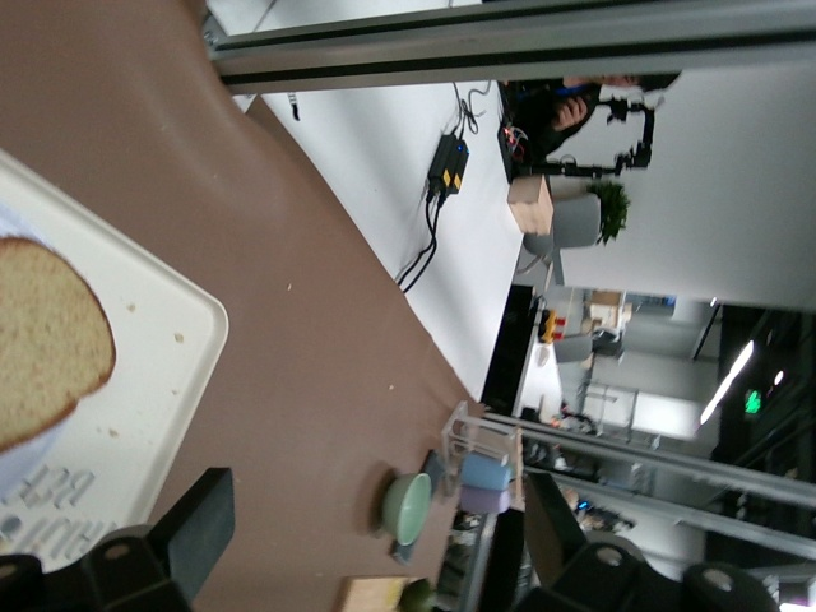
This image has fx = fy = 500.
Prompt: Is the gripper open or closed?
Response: The gripper is open, with a wide gap between its two black jaws.

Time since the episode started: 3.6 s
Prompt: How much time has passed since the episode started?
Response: 3.6 seconds

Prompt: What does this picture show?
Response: It shows a sideways view from a robot gripper over a brown table with a slice of bread on a white tray and a green bowl, in an office or lab space.

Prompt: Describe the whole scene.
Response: The view is tilted sideways and shows a brown tabletop with a slice of bread on a white tray with lettering, along with a green bowl and a rack holding blue and purple items. Beyond it is a white table with black cables and adapters, and a person in dark clothing is partly visible near a potted plant. Metal frame bars cross the view, and the background looks like an office or lab with bright ceiling lights.

Prompt: how far sideways is the tray located at (160, 358) from the tool tip
Response: Maybe 8.8 inches to the left.

Prompt: how far up or down should you move the gripper, in its own frame, to line up on the bread located at (45, 343)?
Response: Nudge it 1.3 inches up.

